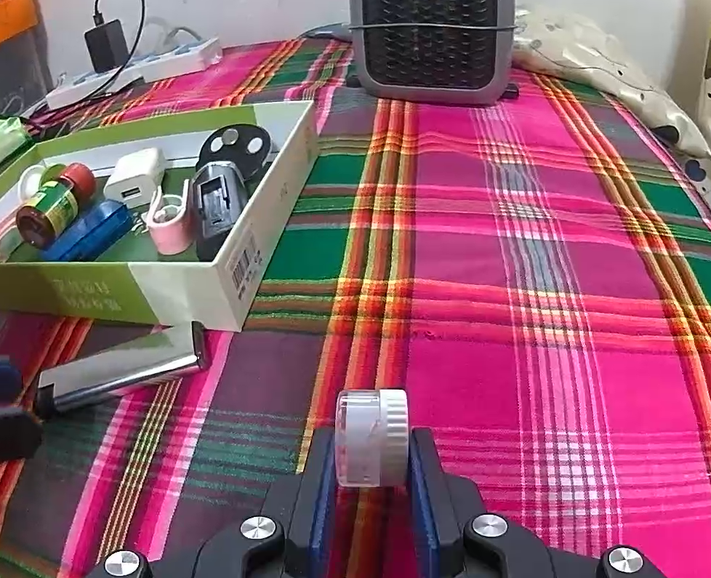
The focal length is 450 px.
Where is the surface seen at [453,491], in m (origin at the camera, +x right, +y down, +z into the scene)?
(0.021, 0.044, 0.089)

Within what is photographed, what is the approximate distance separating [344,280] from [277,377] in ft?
0.172

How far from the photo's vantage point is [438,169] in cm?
24.4

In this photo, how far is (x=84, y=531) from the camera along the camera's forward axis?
11.4 centimetres

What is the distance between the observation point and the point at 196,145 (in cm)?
27.2

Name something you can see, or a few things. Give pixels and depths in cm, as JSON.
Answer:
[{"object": "grey heater", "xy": [429, 32], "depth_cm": 27.5}, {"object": "small white jar", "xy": [373, 438], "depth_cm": 10.8}, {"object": "silver metallic bar", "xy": [123, 372], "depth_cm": 15.2}]

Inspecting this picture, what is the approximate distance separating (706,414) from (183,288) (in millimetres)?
201

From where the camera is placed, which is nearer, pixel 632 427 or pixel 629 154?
pixel 632 427

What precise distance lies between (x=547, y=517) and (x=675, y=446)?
56 mm

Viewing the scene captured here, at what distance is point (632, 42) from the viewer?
1.466 ft

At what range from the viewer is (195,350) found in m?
0.158

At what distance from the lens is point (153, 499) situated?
0.403ft

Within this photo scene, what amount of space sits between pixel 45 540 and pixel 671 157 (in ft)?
1.381

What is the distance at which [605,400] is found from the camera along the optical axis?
0.135 m

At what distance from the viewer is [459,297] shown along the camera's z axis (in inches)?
6.86

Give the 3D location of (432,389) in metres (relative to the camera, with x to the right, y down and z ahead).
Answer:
(0.026, 0.033, 0.146)

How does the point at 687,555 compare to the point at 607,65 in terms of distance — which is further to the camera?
the point at 607,65

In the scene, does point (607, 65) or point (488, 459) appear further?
point (607, 65)
